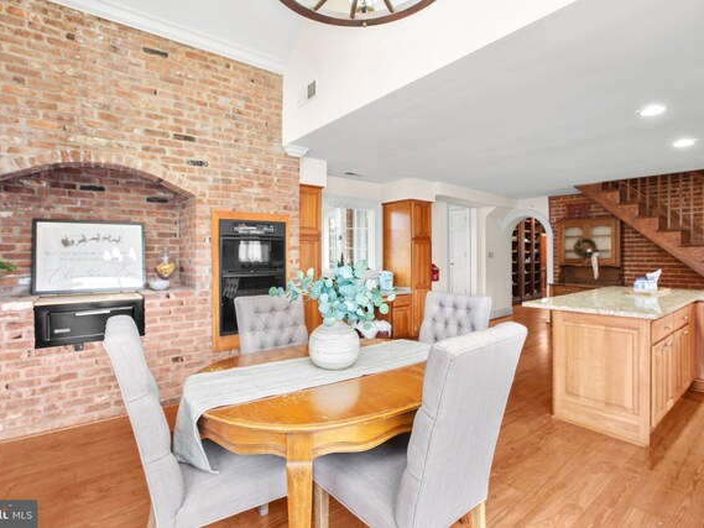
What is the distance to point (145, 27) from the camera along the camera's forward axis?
2.98 meters

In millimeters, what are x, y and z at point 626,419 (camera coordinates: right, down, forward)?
(1900, 1078, 2625)

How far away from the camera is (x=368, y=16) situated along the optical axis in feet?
6.20

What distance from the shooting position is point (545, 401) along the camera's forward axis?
3.28 meters

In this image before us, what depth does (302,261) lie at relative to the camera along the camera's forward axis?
4158 millimetres

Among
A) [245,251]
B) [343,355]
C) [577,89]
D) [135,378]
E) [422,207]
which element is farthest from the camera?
[422,207]

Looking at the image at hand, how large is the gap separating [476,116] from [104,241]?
335 centimetres

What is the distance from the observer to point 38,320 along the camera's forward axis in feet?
8.71

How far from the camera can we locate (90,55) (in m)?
2.79

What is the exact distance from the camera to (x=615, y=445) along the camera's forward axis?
255 centimetres

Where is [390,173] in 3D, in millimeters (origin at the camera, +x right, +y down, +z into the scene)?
(520, -1229, 5120)

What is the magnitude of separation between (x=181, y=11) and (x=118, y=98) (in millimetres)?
859

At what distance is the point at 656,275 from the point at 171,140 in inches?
179

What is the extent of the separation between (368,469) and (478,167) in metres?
4.25

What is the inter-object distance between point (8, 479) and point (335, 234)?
160 inches

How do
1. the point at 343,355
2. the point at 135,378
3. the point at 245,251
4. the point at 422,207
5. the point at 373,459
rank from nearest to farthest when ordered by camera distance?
the point at 135,378 < the point at 373,459 < the point at 343,355 < the point at 245,251 < the point at 422,207

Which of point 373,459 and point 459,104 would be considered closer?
point 373,459

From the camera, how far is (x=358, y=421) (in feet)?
4.34

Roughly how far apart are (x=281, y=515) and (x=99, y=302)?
6.94 feet

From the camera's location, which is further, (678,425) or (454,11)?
(678,425)

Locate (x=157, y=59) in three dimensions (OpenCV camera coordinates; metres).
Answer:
(-1.60, -1.68, 3.07)

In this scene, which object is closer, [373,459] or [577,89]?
[373,459]

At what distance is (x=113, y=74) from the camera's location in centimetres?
289
